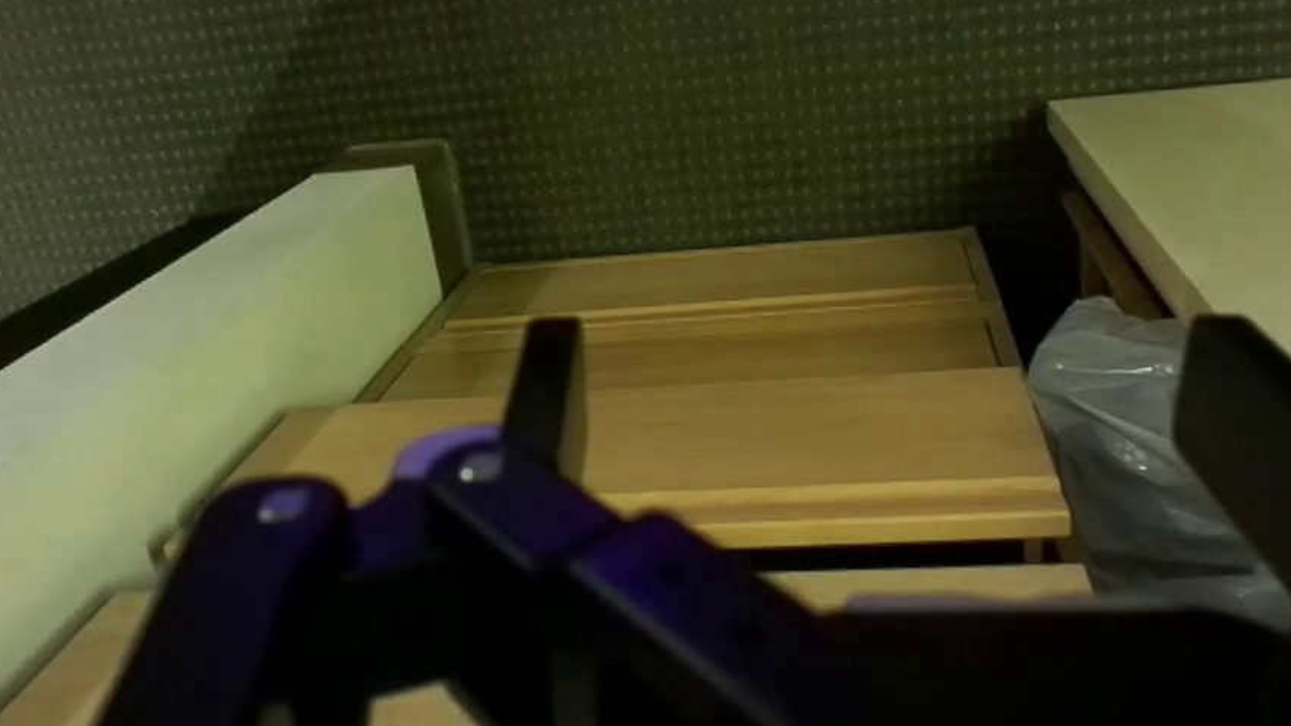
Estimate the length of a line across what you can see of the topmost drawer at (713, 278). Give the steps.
Real size ≈ 60.2 cm
Endpoints: (468, 294), (970, 263)
Size in pixels = sqrt((970 - 468)^2 + (294 - 263)^2) = 503 px
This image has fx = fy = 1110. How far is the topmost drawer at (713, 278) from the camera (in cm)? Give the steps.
Depth = focal length * real size / size in pixels = 1110 * 60.2 / 503 = 132.8 cm
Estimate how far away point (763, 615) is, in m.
0.087
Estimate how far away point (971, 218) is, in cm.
135.1
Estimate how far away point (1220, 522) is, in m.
0.801
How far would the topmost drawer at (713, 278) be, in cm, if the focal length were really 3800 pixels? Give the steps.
Depth = focal length * real size / size in pixels = 3800 * 60.2 / 503 = 454.8 cm
